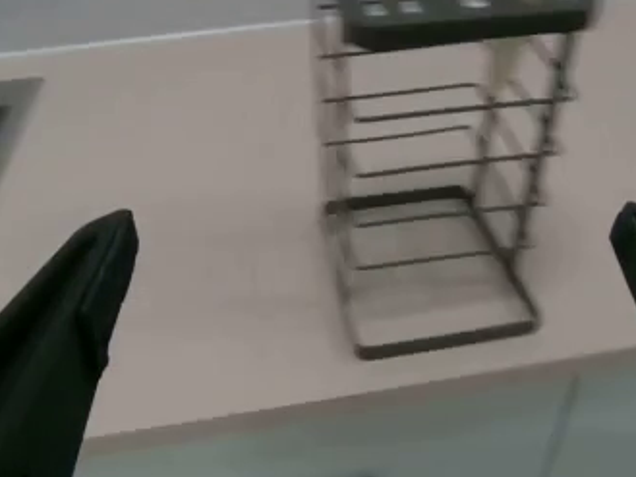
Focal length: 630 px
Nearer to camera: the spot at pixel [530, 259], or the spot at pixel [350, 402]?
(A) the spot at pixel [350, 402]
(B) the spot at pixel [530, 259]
A
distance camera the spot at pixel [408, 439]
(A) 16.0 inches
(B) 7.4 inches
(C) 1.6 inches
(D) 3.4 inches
A
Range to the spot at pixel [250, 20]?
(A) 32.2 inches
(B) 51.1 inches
A
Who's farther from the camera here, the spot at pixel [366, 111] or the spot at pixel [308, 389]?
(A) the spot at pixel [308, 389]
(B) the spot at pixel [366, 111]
B
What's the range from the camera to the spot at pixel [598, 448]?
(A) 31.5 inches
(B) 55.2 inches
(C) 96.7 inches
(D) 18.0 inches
D
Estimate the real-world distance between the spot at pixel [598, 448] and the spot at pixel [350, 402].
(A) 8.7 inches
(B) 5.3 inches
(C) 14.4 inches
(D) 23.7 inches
A
